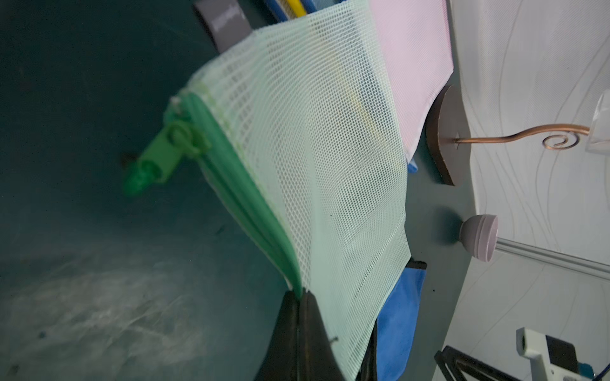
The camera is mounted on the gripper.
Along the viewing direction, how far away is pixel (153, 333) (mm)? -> approximately 136 mm
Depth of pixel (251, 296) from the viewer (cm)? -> approximately 17.7 cm
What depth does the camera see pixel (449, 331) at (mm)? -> approximately 636 mm
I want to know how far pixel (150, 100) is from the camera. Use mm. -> approximately 119 mm
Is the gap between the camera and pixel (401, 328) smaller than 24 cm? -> no
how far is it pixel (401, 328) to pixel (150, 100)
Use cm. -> approximately 41.9 cm
